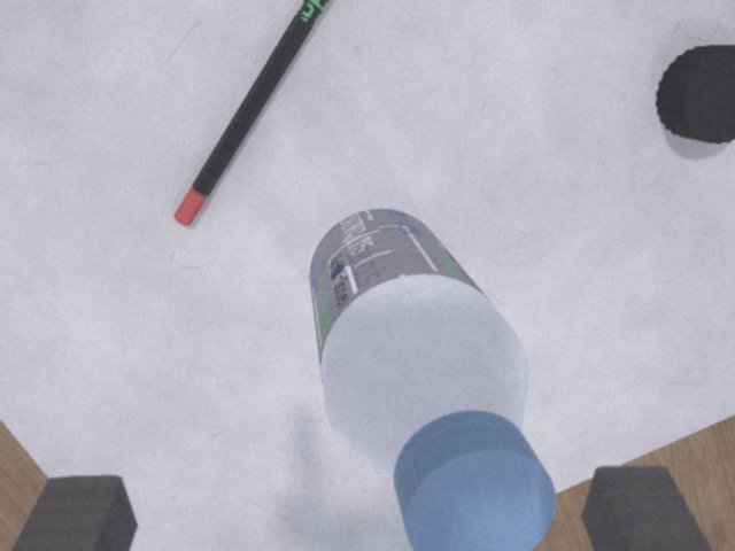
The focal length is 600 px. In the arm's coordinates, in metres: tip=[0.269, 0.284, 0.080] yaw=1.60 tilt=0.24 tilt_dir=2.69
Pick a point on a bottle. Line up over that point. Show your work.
Bottle: at (426, 382)
Where the gripper would land: (309, 206)
Error right in the picture: about 0.020 m
Error up in the picture: about -0.011 m
Picture right, in the arm's axes = (cos(yaw), sin(yaw)) = (cos(1.60), sin(1.60)) = (-0.029, 1.000)
Picture up, in the arm's axes = (-sin(yaw), cos(yaw)) = (-1.000, -0.029)
Move = error right * picture right + error up * picture up = 0.020 * (-0.029, 1.000) + (-0.011) * (-1.000, -0.029) = (0.010, 0.020) m
Target = tip + move = (0.269, 0.284) + (0.010, 0.020) = (0.279, 0.304) m
Length of the move = sqrt(0.010^2 + 0.020^2) = 0.022 m
Lined up before moving (within 0.02 m)? 0.022 >= 0.02, so no
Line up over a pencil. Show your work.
Pencil: at (249, 109)
Where the gripper would land: (309, 206)
Error right in the picture: about -0.021 m
Error up in the picture: about 0.039 m
Picture right, in the arm's axes = (cos(yaw), sin(yaw)) = (cos(1.60), sin(1.60)) = (-0.029, 1.000)
Picture up, in the arm's axes = (-sin(yaw), cos(yaw)) = (-1.000, -0.029)
Move = error right * picture right + error up * picture up = -0.021 * (-0.029, 1.000) + 0.039 * (-1.000, -0.029) = (-0.038, -0.022) m
Target = tip + move = (0.269, 0.284) + (-0.038, -0.022) = (0.231, 0.262) m
Length of the move = sqrt((-0.038)^2 + (-0.022)^2) = 0.044 m
Lined up before moving (within 0.02 m)? 0.044 >= 0.02, so no
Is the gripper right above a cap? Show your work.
Cap: at (699, 94)
Where the gripper would land: (309, 206)
Error right in the picture: about 0.148 m
Error up in the picture: about 0.041 m
Picture right, in the arm's axes = (cos(yaw), sin(yaw)) = (cos(1.60), sin(1.60)) = (-0.029, 1.000)
Picture up, in the arm's axes = (-sin(yaw), cos(yaw)) = (-1.000, -0.029)
Move = error right * picture right + error up * picture up = 0.148 * (-0.029, 1.000) + 0.041 * (-1.000, -0.029) = (-0.045, 0.147) m
Target = tip + move = (0.269, 0.284) + (-0.045, 0.147) = (0.224, 0.431) m
Length of the move = sqrt((-0.045)^2 + 0.147^2) = 0.154 m
Lined up (within 0.02 m)? 0.154 >= 0.02, so no
